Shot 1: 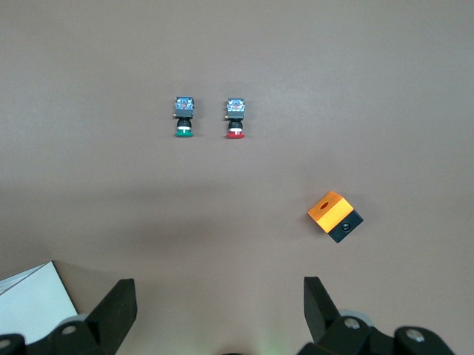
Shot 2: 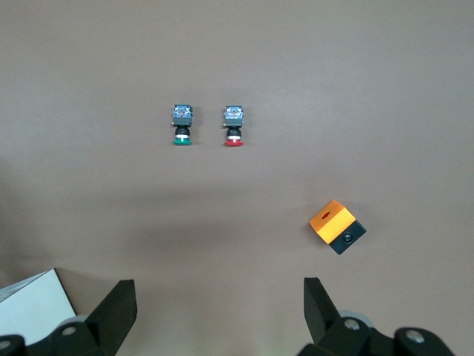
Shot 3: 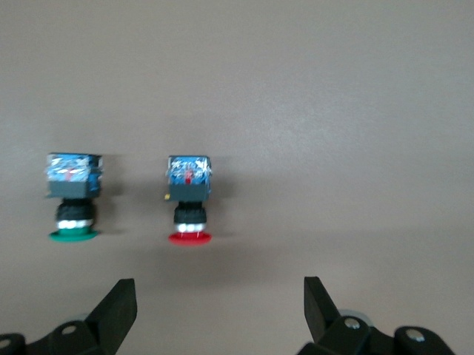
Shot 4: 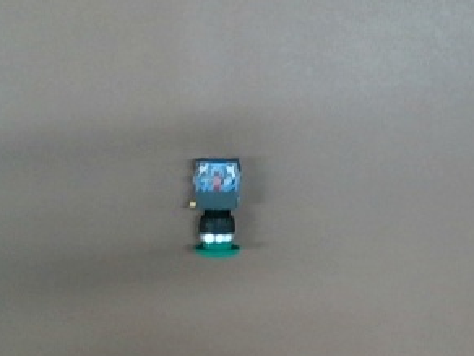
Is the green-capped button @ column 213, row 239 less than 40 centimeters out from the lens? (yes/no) No
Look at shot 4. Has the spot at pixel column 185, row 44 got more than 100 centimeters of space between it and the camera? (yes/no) No
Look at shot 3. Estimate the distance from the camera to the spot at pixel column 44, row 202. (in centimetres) That's 28.0 centimeters.
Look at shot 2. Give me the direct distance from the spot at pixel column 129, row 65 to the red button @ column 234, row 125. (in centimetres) They're about 25.6 centimeters apart.
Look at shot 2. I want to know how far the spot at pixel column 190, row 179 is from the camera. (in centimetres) Its depth is about 62.3 centimeters.
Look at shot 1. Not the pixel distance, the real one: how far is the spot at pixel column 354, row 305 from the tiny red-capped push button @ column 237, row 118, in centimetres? 51.9 centimeters
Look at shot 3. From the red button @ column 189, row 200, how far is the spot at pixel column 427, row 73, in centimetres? Straight line: 25.2 centimeters.
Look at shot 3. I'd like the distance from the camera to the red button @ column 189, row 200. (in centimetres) About 25.2 centimeters.
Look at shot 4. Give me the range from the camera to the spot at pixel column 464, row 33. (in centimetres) I'd say 49.6 centimeters.
